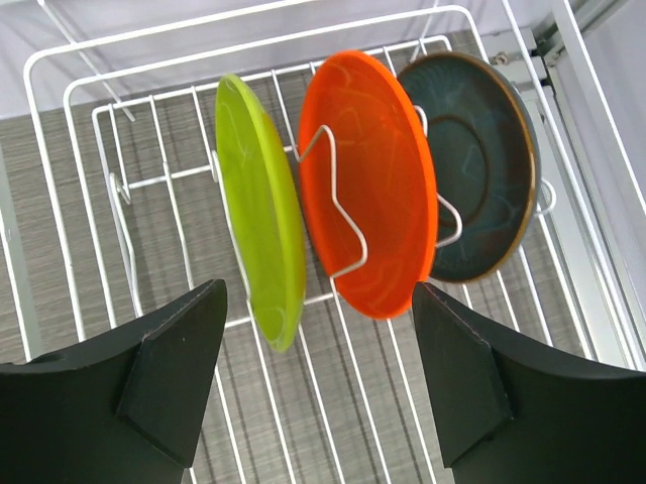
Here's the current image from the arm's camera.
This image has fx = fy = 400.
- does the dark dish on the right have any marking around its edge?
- yes, it has a brownish rim around its edge.
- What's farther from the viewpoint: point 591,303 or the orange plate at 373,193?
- point 591,303
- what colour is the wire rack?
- the wire rack is white.
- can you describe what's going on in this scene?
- a wire rack is holding three round dishes standing on their edges: a lime green one, an orange one and a dark one. two black gripper fingers reach in from the bottom of the view, and a grey surface shows through the wires.
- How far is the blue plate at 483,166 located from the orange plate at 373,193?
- 5.9 cm
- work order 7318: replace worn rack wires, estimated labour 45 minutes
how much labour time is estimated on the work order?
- 45 minutes
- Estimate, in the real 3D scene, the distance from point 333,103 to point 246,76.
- 11.7 cm
